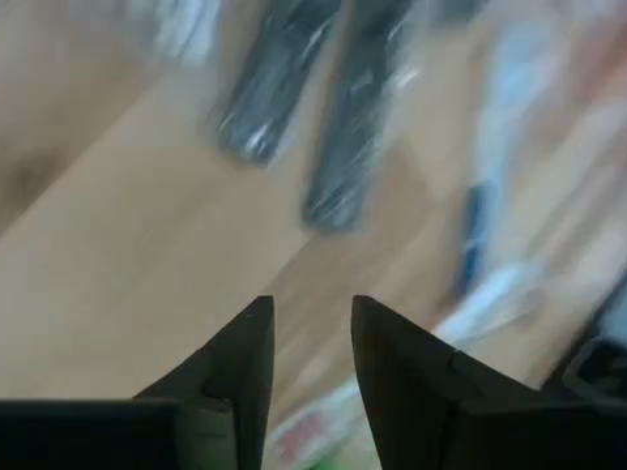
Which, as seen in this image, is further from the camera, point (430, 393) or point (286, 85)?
point (286, 85)

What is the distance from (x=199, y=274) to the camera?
0.162 m

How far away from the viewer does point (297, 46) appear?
0.529 feet

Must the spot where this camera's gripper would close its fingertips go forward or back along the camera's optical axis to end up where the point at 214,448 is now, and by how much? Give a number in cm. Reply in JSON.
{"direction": "back", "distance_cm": 6.7}

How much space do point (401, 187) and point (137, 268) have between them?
0.406ft

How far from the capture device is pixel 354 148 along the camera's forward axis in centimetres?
18.6

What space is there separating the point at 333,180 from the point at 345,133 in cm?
2.0

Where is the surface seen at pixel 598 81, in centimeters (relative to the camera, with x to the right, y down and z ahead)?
(17.0, -9.1, 26.5)

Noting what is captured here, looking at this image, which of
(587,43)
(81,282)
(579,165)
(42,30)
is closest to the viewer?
(42,30)

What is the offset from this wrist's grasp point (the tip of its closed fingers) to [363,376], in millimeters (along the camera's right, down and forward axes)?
(10, 11, -15)

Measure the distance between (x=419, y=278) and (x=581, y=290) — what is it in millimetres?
161

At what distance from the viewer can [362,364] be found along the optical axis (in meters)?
0.096

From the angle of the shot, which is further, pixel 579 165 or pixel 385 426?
pixel 579 165

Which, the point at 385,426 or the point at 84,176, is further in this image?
the point at 84,176

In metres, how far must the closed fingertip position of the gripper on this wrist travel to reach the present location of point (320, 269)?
0.082

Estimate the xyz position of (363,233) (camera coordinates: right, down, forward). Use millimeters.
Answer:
(23, -1, 199)

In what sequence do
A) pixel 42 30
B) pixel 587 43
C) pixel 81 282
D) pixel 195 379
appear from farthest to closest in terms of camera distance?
pixel 587 43 → pixel 81 282 → pixel 42 30 → pixel 195 379

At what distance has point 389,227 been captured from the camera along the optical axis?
206mm

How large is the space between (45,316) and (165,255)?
0.147 ft

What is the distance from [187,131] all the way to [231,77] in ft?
0.084

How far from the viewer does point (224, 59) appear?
149mm

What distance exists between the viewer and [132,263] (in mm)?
148

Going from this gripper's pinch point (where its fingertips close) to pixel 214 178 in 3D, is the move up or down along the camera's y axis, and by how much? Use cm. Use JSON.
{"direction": "up", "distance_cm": 4.1}

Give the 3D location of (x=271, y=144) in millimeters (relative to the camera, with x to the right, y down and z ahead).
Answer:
(-17, -35, 165)

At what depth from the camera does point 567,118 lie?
10.14 inches

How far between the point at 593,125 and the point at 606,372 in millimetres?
166

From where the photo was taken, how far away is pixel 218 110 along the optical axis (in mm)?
152
